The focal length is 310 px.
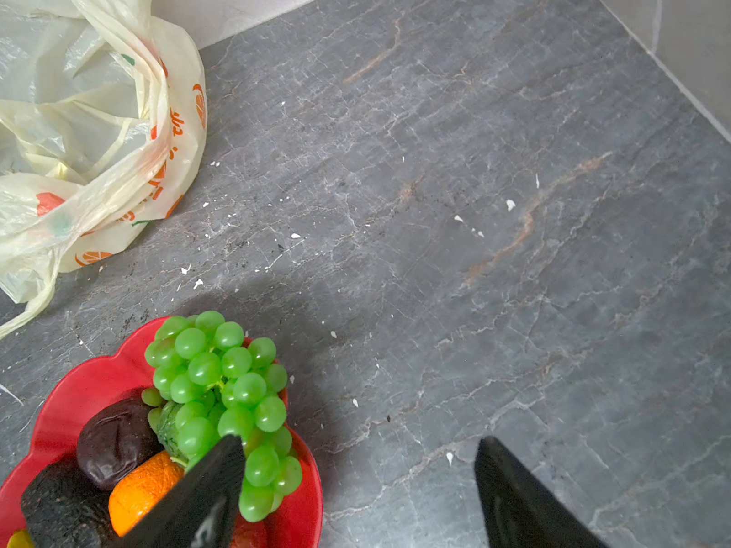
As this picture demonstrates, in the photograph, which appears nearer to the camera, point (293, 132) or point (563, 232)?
point (563, 232)

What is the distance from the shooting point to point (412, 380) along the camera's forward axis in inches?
9.86

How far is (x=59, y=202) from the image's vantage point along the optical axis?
0.29m

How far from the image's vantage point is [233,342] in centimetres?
20.0

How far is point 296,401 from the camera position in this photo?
0.26m

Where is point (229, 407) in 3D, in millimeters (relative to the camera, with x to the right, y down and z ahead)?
(-81, 74, 181)

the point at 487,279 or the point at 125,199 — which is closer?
the point at 487,279

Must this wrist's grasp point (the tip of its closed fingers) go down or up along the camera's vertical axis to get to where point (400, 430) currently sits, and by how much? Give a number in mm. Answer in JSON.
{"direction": "down", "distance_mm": 64}

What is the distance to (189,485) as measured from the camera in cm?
6.8

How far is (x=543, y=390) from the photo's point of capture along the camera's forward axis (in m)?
0.23

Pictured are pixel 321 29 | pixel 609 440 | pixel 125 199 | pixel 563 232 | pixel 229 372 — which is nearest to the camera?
pixel 229 372

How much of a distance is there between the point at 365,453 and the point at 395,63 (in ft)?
1.29

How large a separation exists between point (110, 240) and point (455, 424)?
0.38 m

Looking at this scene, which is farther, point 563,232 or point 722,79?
point 722,79

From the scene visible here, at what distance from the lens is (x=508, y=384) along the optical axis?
9.32 inches

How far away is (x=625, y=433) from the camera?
0.21 meters

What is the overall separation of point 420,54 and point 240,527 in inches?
16.97

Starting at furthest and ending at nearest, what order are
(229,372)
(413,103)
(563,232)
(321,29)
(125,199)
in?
(321,29)
(413,103)
(125,199)
(563,232)
(229,372)

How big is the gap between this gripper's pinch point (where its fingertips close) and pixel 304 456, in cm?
13.0

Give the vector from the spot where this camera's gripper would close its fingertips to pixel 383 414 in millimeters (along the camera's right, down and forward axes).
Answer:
(16, 55, 152)

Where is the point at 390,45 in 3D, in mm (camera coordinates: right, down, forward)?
(31, -265, 381)

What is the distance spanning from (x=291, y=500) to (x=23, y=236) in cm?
32.6

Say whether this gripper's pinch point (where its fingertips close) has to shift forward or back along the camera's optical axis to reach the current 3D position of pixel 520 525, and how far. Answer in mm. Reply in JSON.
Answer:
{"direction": "back", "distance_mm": 24}

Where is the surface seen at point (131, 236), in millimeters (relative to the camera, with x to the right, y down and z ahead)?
(-262, -39, 341)

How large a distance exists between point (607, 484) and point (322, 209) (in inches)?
12.07

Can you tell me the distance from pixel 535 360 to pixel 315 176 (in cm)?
26.5

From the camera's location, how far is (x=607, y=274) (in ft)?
0.82
